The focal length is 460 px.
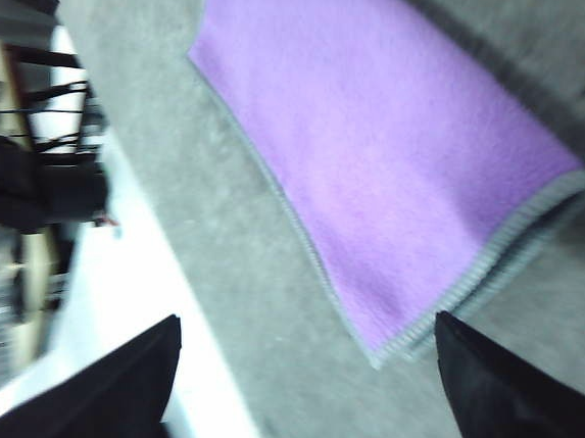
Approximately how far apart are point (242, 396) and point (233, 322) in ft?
0.161

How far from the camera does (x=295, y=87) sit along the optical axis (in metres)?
0.233

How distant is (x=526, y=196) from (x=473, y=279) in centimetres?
3.3

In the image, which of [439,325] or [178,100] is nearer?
[439,325]

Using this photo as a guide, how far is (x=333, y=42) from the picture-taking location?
0.207m

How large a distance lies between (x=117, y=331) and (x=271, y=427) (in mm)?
294

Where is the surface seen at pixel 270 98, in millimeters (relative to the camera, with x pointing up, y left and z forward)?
(65, 12, 251)

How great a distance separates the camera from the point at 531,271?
0.154 metres

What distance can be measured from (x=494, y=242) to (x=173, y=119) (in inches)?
11.50

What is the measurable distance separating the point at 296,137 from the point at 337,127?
3.1cm

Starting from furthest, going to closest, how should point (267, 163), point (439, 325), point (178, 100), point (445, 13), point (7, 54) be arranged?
point (7, 54) → point (178, 100) → point (267, 163) → point (445, 13) → point (439, 325)

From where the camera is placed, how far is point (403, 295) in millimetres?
179

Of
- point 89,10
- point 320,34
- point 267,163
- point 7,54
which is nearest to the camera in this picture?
point 320,34

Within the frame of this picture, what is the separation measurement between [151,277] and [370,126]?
0.302m

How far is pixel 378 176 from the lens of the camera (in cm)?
19.1

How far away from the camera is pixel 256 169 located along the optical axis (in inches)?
11.13

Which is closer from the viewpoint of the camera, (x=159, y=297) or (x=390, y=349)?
(x=390, y=349)

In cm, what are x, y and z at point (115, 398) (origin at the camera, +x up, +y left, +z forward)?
(-3.4, 3.4, 9.0)

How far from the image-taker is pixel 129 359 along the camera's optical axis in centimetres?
9.8

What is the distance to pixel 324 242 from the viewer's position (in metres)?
0.219

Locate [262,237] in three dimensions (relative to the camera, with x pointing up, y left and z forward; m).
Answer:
(-0.011, 0.018, 0.283)

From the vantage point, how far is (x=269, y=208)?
0.901 feet

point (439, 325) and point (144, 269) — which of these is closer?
point (439, 325)
